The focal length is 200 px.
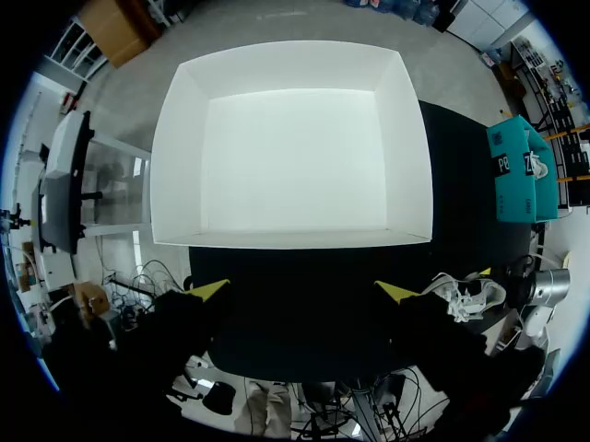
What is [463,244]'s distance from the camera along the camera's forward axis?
1.137 ft

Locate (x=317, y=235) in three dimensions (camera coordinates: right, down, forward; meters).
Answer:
(0.031, 0.030, 0.325)

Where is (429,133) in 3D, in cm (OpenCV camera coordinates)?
(30.0, -19.4, 34.3)

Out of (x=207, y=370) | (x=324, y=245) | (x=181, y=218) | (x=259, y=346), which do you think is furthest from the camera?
(x=207, y=370)

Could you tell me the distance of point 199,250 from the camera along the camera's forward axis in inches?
14.07

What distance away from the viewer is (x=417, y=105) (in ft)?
0.671

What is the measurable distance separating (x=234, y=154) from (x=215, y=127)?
0.270 ft

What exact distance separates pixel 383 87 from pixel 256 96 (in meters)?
0.260

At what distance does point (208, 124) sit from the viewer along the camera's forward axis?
13.74 inches

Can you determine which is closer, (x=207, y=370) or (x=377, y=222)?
(x=377, y=222)

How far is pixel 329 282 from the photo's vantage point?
1.161ft

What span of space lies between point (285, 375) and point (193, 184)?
483 millimetres

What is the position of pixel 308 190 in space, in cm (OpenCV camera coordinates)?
(1.7, -4.9, 34.9)

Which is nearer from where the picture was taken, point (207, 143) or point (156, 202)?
point (156, 202)

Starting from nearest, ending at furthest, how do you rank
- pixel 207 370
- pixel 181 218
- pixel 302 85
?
pixel 181 218
pixel 302 85
pixel 207 370

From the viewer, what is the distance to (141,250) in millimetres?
1164

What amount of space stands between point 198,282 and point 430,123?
2.088 feet

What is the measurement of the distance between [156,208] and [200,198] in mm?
134

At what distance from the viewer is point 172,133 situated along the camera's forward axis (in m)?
0.249

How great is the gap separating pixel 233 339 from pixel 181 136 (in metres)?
0.433

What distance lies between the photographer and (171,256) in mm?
1159

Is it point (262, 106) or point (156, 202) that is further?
point (262, 106)

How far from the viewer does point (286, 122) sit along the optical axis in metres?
0.346
